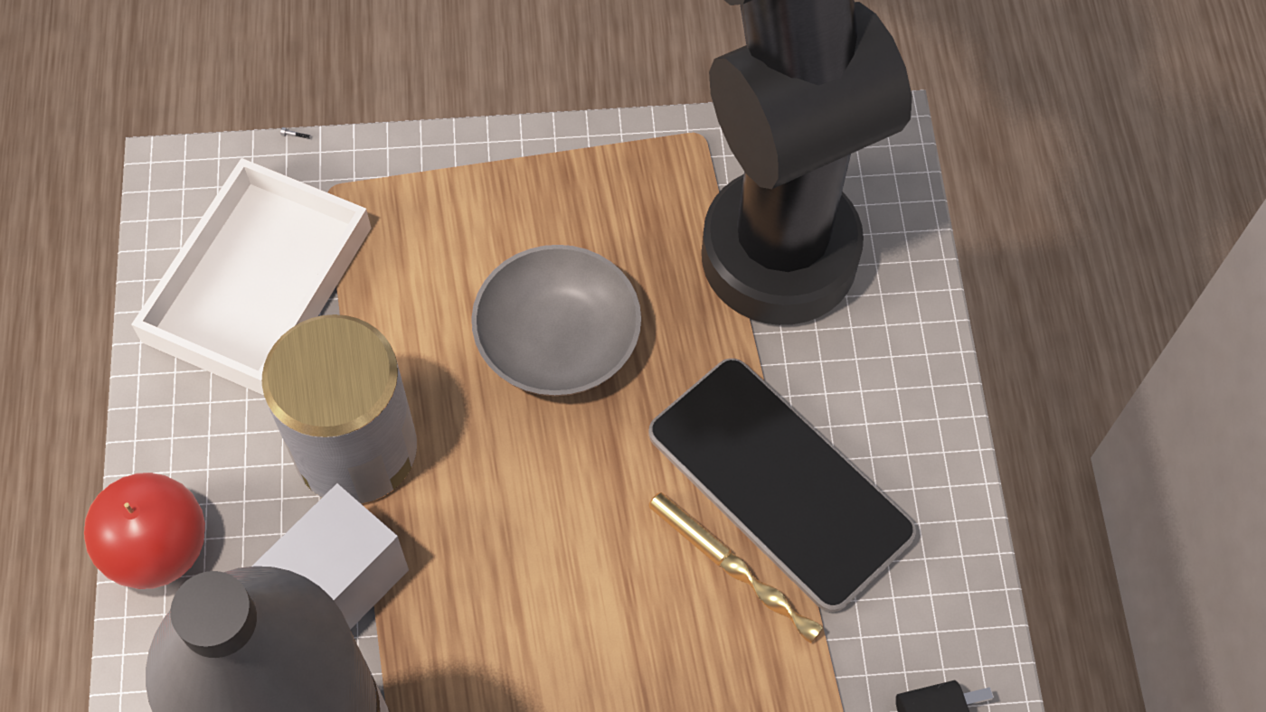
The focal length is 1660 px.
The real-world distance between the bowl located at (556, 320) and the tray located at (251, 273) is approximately 19.7 cm.
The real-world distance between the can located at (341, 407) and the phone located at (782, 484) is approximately 26.8 cm.
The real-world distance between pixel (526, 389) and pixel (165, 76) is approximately 119.3 cm.
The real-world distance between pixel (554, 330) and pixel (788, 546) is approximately 20.0 cm.
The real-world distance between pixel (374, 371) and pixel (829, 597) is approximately 29.1 cm.
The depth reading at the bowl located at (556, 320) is 103.7 cm.
